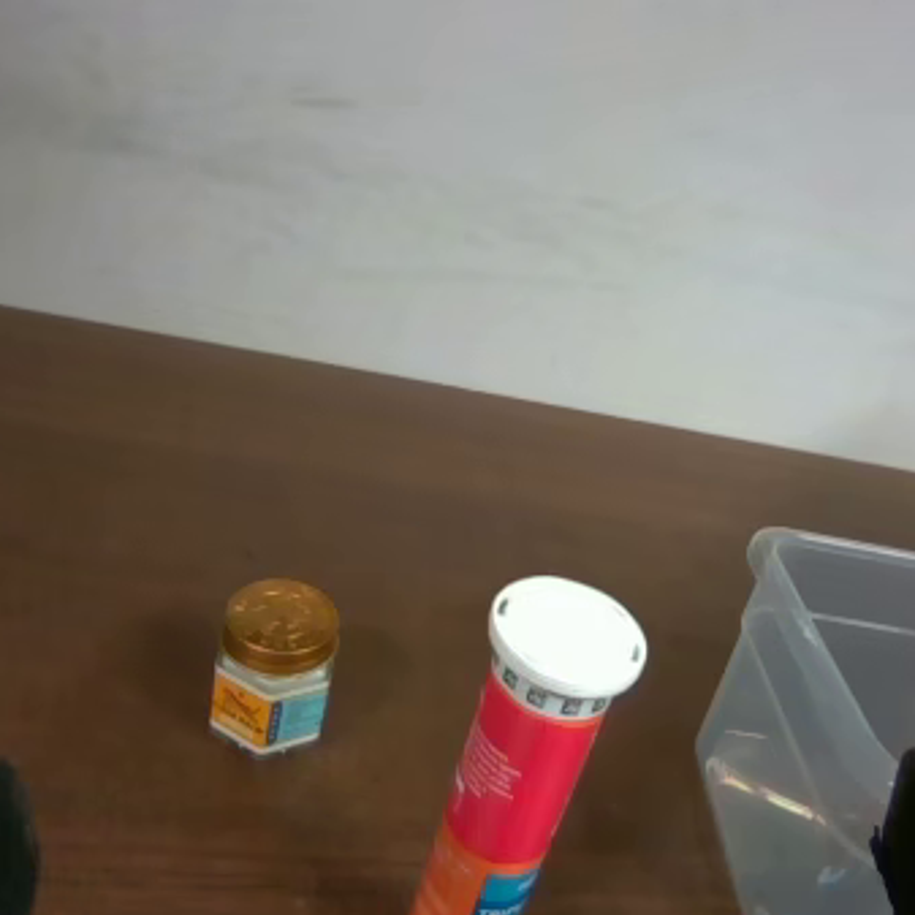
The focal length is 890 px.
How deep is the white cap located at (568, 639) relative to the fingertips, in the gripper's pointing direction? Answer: 8 cm
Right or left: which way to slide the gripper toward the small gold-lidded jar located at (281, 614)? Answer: left
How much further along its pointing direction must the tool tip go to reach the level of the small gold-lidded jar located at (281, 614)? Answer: 18 cm
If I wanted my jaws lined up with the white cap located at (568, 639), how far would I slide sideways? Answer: right 2 cm
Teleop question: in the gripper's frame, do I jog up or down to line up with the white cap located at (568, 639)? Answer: down
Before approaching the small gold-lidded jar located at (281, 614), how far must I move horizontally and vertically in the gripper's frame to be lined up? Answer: left 6 cm, down 10 cm
